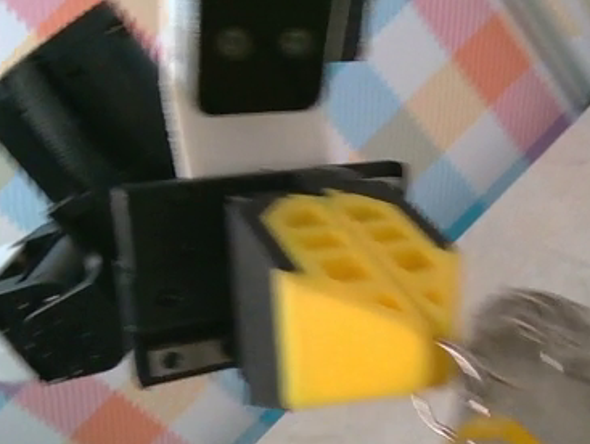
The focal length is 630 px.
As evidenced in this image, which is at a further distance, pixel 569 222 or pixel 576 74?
pixel 576 74

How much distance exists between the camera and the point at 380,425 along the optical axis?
0.646 m

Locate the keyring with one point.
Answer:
[582, 365]

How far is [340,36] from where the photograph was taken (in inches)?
7.35

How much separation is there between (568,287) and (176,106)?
517mm

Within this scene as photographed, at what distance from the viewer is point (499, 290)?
66.7 centimetres

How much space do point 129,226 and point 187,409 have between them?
0.714 m

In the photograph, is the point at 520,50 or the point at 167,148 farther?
the point at 520,50

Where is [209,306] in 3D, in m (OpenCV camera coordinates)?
(-0.026, 0.026, 0.194)

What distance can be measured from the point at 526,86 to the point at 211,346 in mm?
769

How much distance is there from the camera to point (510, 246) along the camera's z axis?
0.710m

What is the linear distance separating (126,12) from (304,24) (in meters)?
0.610

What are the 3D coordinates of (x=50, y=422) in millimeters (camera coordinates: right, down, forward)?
(-307, 253, 801)

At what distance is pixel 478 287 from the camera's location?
2.295 feet

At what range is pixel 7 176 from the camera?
74.0 cm

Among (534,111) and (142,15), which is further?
(534,111)

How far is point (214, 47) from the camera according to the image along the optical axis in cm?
17.2

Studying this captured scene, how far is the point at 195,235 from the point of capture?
0.612ft
